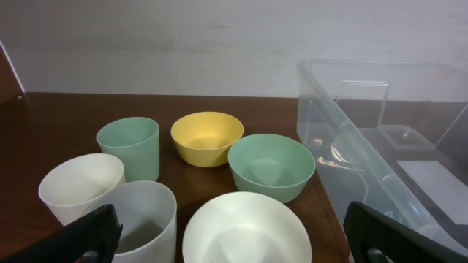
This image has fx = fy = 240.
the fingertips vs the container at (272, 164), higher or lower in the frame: lower
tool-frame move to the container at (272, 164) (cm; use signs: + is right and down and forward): 6, 14, 25
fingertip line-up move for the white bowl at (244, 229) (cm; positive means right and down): 1, 15
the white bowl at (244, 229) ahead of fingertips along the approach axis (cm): 13
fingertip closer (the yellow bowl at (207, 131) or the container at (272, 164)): container
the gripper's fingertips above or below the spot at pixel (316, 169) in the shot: below
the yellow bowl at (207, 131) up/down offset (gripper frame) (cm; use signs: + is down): 12
